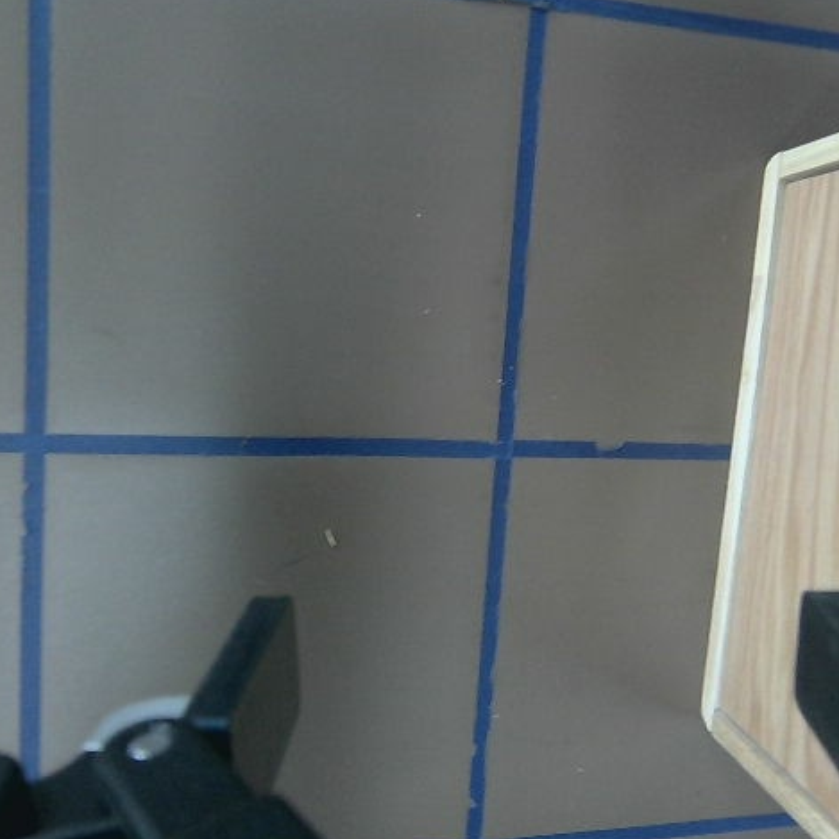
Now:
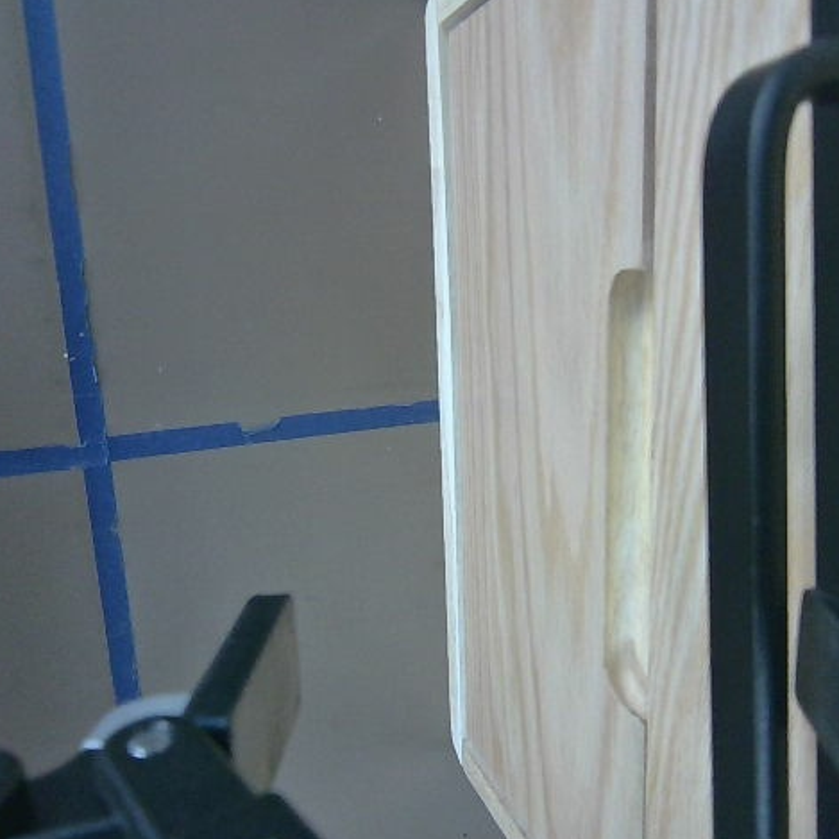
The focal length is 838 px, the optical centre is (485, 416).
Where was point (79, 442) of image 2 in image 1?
[496, 441]
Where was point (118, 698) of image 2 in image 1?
[485, 627]
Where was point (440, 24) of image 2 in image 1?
[781, 178]
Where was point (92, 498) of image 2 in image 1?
[495, 480]
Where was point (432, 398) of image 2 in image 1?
[728, 443]
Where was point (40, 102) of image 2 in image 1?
[514, 213]
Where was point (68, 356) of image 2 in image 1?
[501, 382]
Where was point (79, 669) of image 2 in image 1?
[465, 601]
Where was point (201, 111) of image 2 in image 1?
[609, 226]
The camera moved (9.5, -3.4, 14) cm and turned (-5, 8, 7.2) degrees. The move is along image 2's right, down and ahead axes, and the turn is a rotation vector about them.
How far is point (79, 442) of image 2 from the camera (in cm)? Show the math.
Same point in image 1: (496, 441)
Lens distortion: small
Corrected for the turn = (496, 441) rotated by (5, -8, -7.2) degrees = (377, 374)
Parallax in x = 377 - 79 = 298 px
Pixels from centre = 377 - 485 = -108 px
Depth = (focal length × move right - pixels from centre × move ahead) / parallax = (838 × 9.5 - (-108) × 14) / 298 = (7961 - (-1512)) / 298 = 9473 / 298 = 31.8 cm
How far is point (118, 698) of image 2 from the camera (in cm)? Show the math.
Same point in image 1: (485, 627)
Lens distortion: small
Corrected for the turn = (485, 627) rotated by (5, -8, -7.2) degrees = (390, 558)
Parallax in x = 390 - 118 = 272 px
Pixels from centre = 390 - 485 = -95 px
Depth = (focal length × move right - pixels from centre × move ahead) / parallax = (838 × 9.5 - (-95) × 14) / 272 = (7961 - (-1330)) / 272 = 9291 / 272 = 34.2 cm
